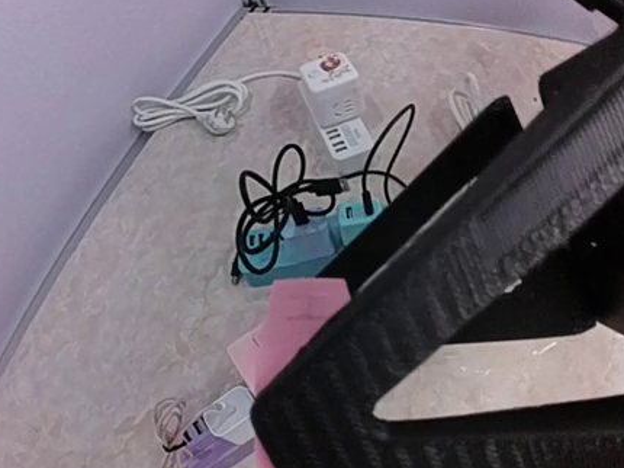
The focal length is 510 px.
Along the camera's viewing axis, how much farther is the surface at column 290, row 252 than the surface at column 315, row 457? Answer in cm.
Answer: Roughly 42.3 centimeters.
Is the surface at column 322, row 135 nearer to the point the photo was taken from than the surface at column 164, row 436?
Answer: No.
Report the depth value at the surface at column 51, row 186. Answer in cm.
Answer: About 60.0 centimeters from the camera.
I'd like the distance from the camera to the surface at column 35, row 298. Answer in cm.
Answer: Estimated at 58.6 centimeters.
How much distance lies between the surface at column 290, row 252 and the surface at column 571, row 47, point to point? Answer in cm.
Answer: I get 49.8 centimeters.
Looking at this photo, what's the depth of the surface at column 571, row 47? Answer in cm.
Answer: Around 62.9 centimeters.
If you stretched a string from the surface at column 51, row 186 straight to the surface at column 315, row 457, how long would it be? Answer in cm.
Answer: It's about 64.1 centimeters.
